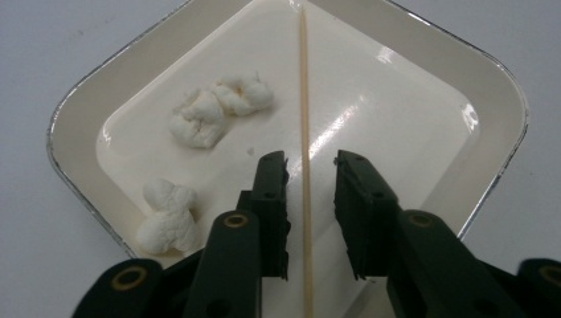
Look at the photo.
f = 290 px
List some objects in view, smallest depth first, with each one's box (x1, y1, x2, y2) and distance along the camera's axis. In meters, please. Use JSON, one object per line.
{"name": "white cotton ball", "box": [168, 90, 225, 148], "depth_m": 0.119}
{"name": "white cotton ball", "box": [212, 73, 274, 115], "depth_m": 0.121}
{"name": "white metal tray", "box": [48, 0, 527, 317], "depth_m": 0.129}

